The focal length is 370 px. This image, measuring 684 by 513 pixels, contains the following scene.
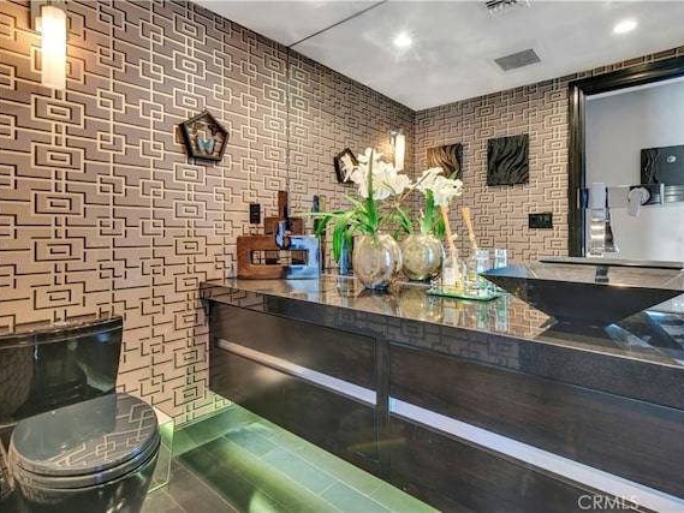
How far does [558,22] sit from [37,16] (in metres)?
2.11

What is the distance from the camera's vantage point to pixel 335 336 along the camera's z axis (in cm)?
129

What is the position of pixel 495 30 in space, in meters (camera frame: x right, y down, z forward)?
(0.74, -1.09, 1.76)

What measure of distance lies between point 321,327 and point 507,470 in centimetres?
71

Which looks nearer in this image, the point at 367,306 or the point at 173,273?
the point at 367,306

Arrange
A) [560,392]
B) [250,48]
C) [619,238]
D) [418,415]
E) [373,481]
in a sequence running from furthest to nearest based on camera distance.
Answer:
1. [250,48]
2. [373,481]
3. [619,238]
4. [418,415]
5. [560,392]

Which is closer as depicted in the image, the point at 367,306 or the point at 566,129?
the point at 367,306

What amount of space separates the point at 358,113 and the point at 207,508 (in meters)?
2.20

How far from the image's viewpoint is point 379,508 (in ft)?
4.81

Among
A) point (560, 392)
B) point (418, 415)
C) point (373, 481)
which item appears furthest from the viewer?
point (373, 481)

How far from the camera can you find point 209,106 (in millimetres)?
1912

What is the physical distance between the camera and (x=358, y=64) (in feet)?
7.13

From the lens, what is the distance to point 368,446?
1213mm

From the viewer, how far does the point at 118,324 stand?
1517 mm

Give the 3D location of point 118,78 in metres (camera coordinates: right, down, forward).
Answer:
(-0.95, -0.76, 1.60)

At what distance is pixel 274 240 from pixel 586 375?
1.61 m

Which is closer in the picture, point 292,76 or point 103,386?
point 103,386

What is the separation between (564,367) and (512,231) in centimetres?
102

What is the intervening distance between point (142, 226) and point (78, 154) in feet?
1.19

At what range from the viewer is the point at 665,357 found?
0.71 m

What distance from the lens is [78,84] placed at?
4.91 ft

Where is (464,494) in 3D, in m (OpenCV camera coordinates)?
(0.34, 0.65, 1.00)

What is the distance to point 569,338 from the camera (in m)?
0.84
